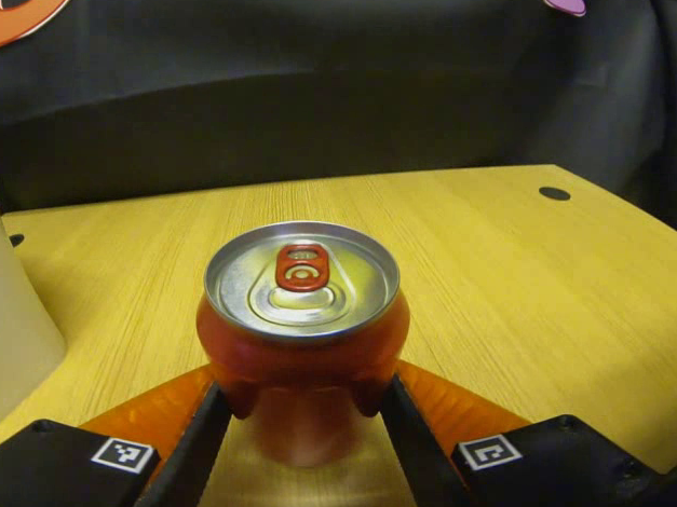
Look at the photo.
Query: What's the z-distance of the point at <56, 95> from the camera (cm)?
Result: 30.9
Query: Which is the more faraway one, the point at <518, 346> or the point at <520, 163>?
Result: point at <520, 163>
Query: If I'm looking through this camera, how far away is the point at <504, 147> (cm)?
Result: 51.5
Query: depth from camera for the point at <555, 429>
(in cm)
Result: 7.3
